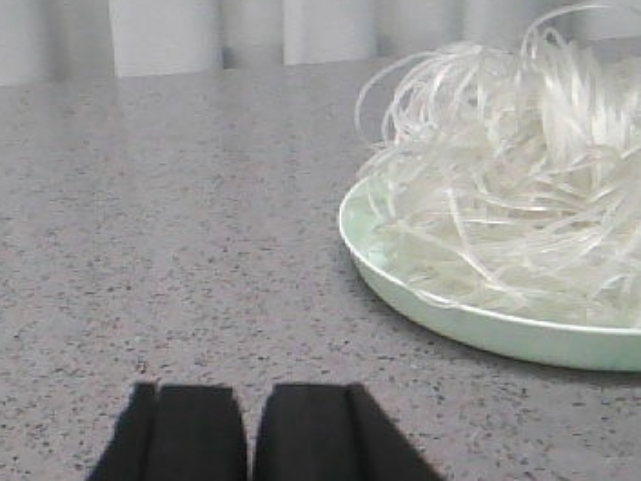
Tell me if point (320,314) is nearer to the camera than 20 cm. Answer: No
Under 20 cm from the camera, point (285,180)? Answer: No
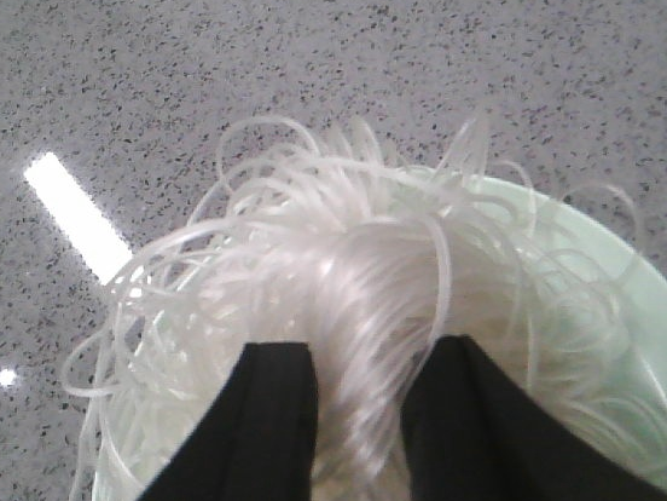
Tell me if point (412,75) is nearer to the camera than 56 cm. Answer: Yes
Under 30 cm from the camera, point (592,364)? Answer: Yes
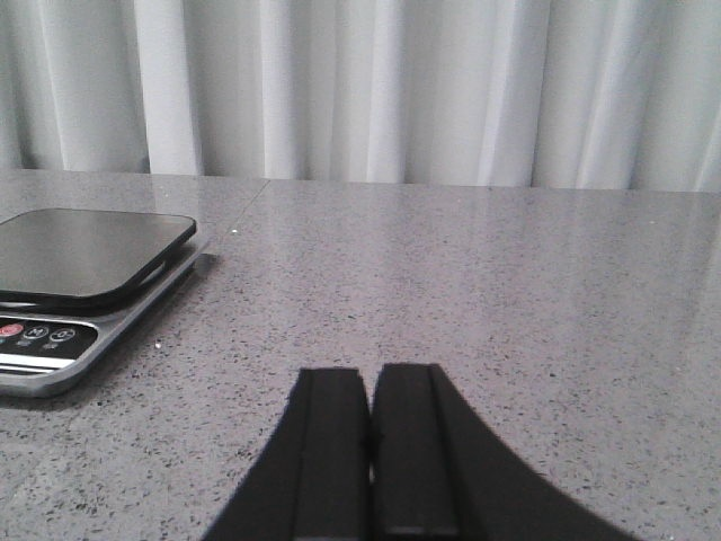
Tell me if point (489,485) is nearer to the camera than 4 cm. Answer: No
Under 34 cm from the camera, point (90,189)? Answer: No
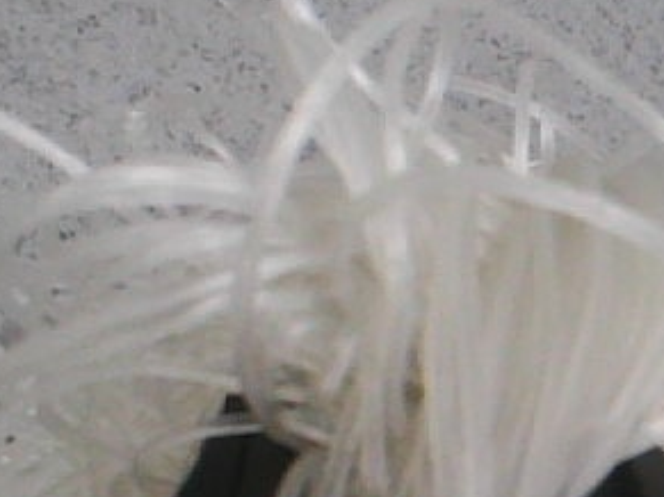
Tell me if point (366,37) is nearer to the camera than 40 cm. Answer: Yes
Under 25 cm from the camera, point (238,438)? Answer: Yes
